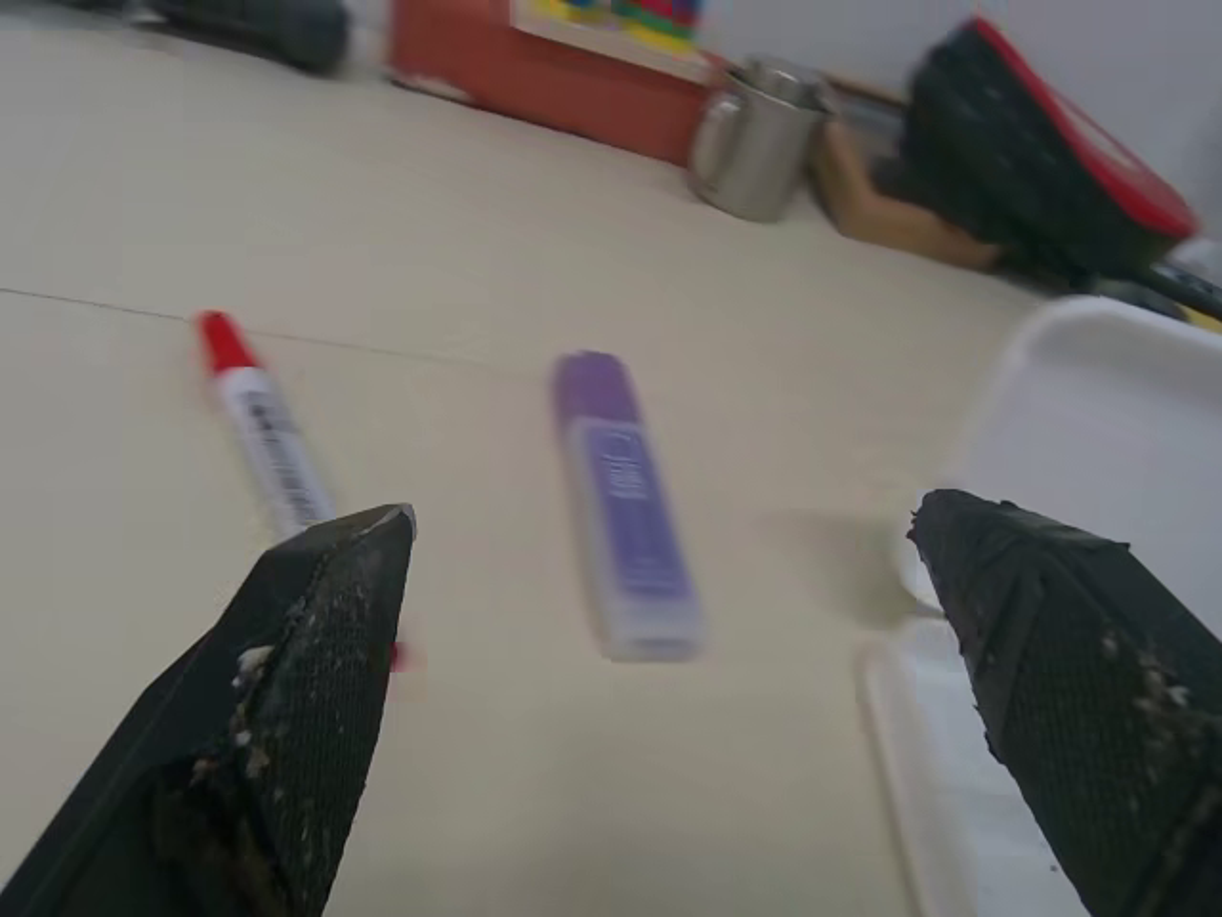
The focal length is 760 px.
Please tell me the depth of the red marker located at x=268, y=442 as seen from the camera. Give it in cm. -> 20.3 cm.
I need the width of the purple marker located at x=627, y=501. Give it in cm. -> 2.7 cm.
how far away is the purple marker located at x=627, y=501 from the camera in this shot
Give it in cm. -> 21.6 cm.
